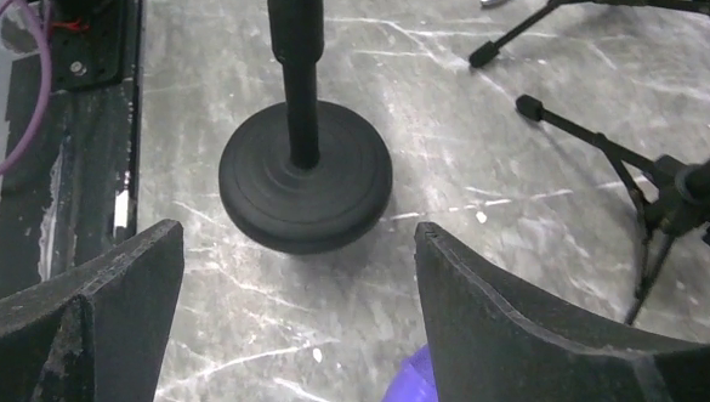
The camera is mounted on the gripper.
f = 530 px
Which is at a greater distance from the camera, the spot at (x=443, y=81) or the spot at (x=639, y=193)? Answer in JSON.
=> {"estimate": "spot at (x=443, y=81)"}
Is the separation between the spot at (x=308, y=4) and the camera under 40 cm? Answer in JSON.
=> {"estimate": true}
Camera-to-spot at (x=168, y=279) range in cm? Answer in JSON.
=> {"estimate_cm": 13.3}
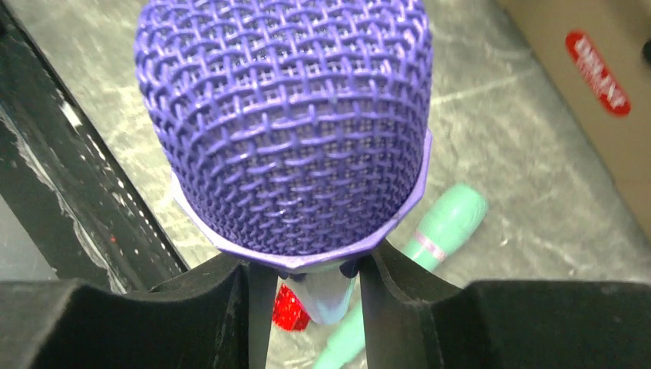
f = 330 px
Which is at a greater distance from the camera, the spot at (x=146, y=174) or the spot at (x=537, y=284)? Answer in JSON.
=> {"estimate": "spot at (x=146, y=174)"}
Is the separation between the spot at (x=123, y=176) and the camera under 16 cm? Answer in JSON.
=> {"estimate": false}
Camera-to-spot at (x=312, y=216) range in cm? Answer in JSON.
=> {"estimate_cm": 7.0}
